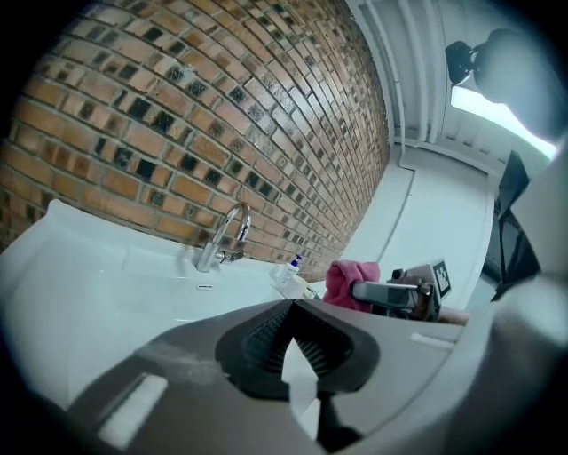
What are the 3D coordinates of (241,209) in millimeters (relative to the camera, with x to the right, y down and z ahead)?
(-118, -53, 338)

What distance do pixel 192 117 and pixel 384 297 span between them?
541 mm

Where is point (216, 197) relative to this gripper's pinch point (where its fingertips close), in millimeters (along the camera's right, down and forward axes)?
(-229, -154, 279)

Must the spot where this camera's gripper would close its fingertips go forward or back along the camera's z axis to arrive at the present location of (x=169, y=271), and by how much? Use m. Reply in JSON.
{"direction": "forward", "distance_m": 0.182}

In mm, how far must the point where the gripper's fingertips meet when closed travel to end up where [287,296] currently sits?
483

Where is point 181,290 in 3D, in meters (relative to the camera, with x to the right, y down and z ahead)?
(-0.284, 0.163, 0.288)

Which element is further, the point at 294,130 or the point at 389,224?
the point at 389,224

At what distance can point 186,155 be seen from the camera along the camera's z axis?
0.923 feet

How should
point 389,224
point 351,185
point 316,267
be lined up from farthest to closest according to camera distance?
point 389,224 > point 316,267 > point 351,185

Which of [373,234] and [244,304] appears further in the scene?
[373,234]

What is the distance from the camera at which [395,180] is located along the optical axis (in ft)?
4.13

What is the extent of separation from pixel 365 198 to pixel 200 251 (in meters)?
1.39

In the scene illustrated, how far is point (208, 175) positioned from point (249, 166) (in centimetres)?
13.7

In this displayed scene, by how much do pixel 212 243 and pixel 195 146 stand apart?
10.96 inches

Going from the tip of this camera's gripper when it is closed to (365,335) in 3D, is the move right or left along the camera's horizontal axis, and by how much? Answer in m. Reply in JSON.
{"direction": "right", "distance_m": 0.030}

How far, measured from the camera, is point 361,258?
4.190ft

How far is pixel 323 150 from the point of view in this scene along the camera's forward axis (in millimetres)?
590

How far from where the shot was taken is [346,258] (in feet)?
4.48

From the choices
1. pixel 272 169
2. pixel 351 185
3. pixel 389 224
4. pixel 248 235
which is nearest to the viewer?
pixel 272 169

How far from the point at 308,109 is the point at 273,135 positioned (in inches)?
8.27

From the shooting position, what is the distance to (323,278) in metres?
1.35

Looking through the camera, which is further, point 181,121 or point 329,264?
point 329,264

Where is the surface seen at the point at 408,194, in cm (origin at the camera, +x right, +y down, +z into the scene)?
(132.0, -38.4, 113.9)

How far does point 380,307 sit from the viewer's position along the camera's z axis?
169mm

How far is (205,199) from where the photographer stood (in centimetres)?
36.8

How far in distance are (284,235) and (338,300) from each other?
0.52m

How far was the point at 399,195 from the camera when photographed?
1.20 m
